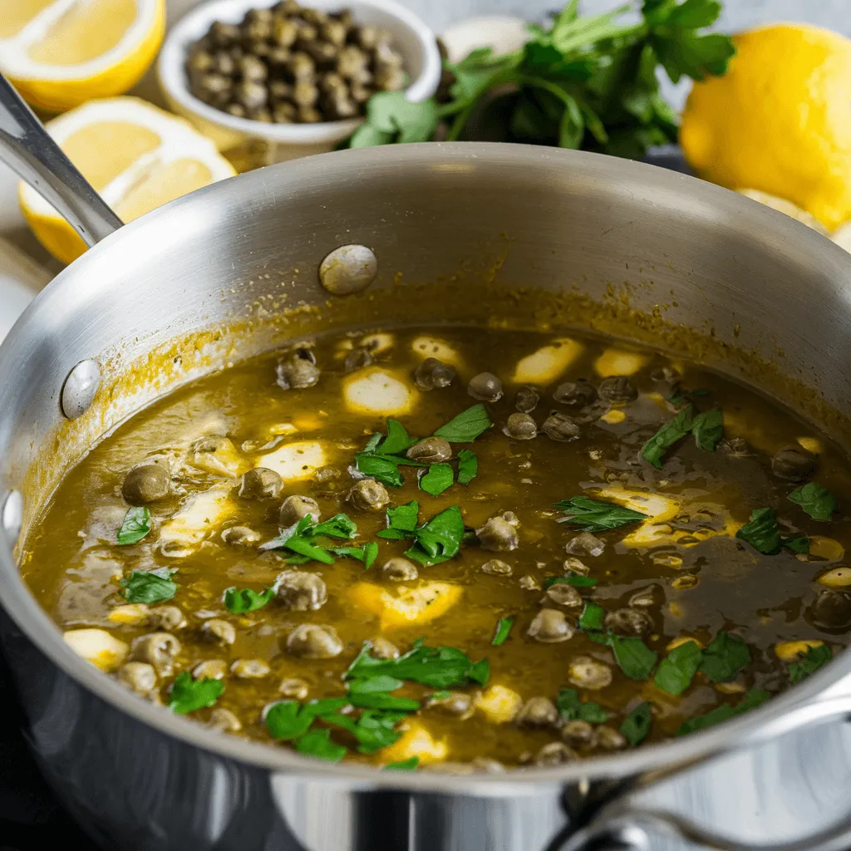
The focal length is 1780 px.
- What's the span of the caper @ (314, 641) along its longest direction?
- 1.1 cm.
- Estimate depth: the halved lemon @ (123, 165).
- 52.4 cm.
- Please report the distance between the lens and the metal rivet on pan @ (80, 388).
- 41.4 cm.
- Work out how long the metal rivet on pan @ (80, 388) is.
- 1.5 cm.
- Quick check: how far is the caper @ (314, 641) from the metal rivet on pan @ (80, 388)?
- 9.1 cm.
